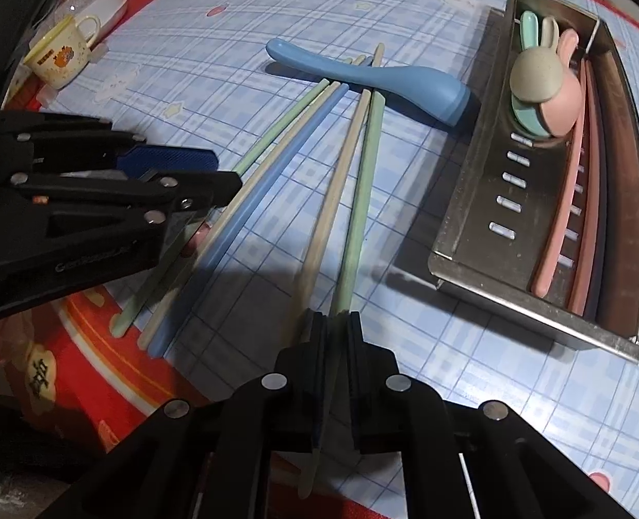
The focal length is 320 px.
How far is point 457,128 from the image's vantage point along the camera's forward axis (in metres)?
0.16

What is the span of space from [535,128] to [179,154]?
20.2 cm

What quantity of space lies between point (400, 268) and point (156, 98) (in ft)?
0.78

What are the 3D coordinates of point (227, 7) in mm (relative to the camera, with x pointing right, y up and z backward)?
(-109, 280, -263)

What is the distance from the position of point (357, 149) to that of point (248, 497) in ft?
0.53

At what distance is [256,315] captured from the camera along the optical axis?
143 millimetres

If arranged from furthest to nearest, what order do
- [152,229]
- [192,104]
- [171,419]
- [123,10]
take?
[123,10] > [192,104] > [152,229] > [171,419]

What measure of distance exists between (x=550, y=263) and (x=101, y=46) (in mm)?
552

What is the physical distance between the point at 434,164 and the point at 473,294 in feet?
0.28

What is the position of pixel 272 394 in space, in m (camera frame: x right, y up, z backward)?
(-0.012, -0.034, -0.074)

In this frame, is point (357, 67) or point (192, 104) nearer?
point (357, 67)

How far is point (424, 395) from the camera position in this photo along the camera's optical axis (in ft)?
0.23

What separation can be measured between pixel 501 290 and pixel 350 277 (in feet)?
0.22

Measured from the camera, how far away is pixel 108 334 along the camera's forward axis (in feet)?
0.51

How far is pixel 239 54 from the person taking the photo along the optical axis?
21.7 centimetres

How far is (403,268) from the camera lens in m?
0.14

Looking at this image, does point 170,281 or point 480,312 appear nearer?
point 480,312

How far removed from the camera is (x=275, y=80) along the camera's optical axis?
195 mm

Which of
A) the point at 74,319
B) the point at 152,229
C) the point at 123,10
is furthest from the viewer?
the point at 123,10

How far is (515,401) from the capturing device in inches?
4.26

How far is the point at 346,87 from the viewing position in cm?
17.6

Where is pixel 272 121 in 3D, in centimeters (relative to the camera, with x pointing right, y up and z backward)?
(-3.0, 8.4, -18.1)

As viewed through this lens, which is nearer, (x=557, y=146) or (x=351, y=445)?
(x=351, y=445)
